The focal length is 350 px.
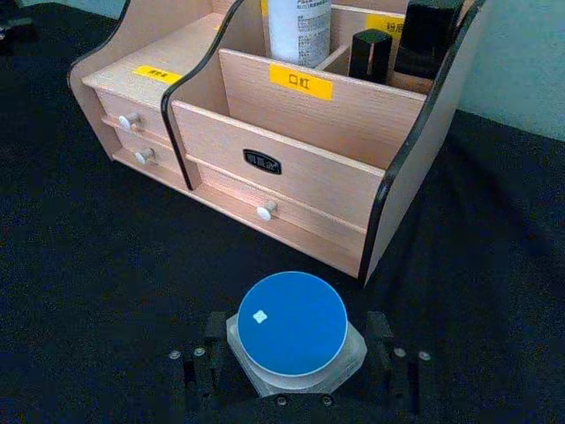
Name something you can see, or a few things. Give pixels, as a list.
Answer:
- jar (293, 326)

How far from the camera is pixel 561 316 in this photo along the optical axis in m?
0.21

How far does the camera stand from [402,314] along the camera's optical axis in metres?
0.22

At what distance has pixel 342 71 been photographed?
26.9 cm

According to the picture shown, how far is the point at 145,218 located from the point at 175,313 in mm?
97

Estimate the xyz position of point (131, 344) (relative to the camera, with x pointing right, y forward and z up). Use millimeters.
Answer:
(-97, 223, -85)

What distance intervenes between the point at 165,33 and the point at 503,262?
1.177 ft

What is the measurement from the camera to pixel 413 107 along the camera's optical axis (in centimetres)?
20.5

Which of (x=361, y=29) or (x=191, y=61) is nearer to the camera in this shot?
(x=361, y=29)

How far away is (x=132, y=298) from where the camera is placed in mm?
245

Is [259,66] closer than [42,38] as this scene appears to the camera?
Yes

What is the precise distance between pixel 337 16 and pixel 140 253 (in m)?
0.23

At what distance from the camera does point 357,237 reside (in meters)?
0.23

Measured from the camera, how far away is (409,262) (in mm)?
248

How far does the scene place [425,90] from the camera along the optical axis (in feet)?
0.71

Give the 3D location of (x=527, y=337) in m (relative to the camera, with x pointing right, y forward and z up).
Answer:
(0.148, 0.206, -0.075)

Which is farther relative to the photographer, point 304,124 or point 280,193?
point 304,124

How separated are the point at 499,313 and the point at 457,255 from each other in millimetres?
46
